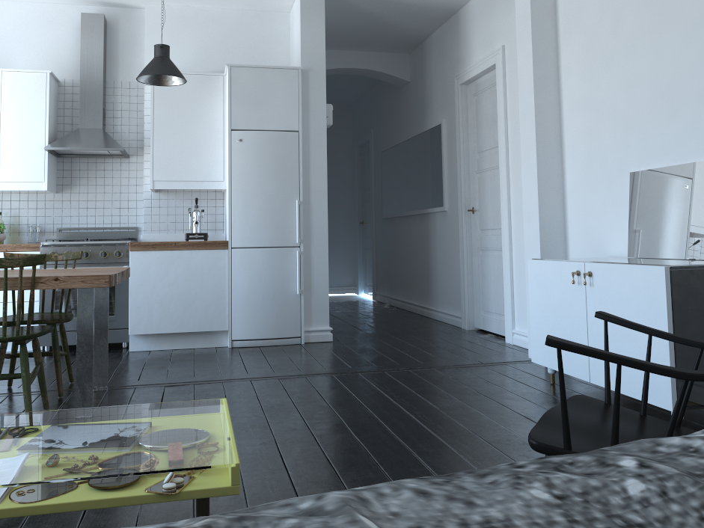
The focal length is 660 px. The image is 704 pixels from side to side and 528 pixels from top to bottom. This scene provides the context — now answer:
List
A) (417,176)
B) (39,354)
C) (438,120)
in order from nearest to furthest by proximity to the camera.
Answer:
(39,354) < (438,120) < (417,176)

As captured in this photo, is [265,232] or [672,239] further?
[265,232]

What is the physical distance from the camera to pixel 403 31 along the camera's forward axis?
270 inches

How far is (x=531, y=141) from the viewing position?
4.62 m

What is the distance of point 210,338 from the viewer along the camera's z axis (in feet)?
18.2

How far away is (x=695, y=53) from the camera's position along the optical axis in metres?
3.33

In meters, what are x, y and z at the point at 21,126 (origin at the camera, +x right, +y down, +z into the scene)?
(-2.82, -1.16, 5.49)

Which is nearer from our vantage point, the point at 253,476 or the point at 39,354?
the point at 253,476

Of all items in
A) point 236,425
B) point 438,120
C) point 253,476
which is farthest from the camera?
point 438,120

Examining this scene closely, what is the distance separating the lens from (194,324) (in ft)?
17.9

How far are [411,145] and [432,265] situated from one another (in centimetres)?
152

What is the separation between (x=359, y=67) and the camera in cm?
760

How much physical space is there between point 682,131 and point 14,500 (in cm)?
342

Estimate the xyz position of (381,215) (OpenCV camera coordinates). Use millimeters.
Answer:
(402, -676, 9052)

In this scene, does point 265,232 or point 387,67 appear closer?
point 265,232

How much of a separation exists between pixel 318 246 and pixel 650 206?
282 cm

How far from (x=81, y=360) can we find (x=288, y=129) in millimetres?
2847

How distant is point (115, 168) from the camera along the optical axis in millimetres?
6041

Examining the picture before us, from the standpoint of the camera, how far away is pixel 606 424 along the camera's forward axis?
5.88ft

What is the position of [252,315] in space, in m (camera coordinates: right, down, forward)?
(-0.82, 0.42, 5.53)

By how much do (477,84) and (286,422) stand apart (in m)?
3.97

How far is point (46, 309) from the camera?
5347 millimetres

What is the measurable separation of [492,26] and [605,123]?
1903mm
